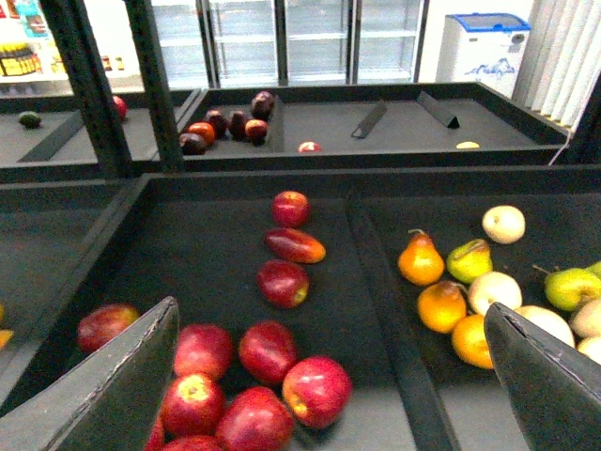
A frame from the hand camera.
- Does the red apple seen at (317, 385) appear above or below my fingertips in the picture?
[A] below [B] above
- A
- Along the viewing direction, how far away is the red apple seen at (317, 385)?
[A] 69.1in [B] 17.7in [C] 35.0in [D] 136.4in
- B
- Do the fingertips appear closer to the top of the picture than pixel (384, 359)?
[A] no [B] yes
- B
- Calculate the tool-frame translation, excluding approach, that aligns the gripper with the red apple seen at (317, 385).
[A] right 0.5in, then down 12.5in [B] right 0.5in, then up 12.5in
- A
